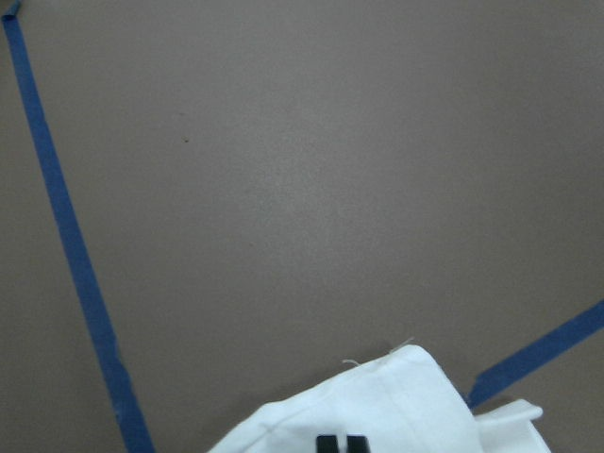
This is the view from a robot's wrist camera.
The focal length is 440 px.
[request] What's the distance from my viewpoint to the spot at pixel x=111, y=31 in centimetres? Answer in JSON.
[reply] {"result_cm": 30.0}
[request] Which has the larger distance to the camera, the spot at pixel x=549, y=308 or the spot at pixel x=522, y=424? Answer in JSON.
[reply] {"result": "spot at pixel x=549, y=308"}
[request] Tell me if the spot at pixel x=145, y=16 is farther away than the spot at pixel x=95, y=291. Answer in JSON.
[reply] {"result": true}
[request] The spot at pixel x=481, y=276 is how far from the camera in centimetres? Answer in JSON.
[reply] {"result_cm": 21.4}
[request] what depth is the spot at pixel x=488, y=175 at
Use centimetres. Answer in JSON.
[reply] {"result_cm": 24.4}
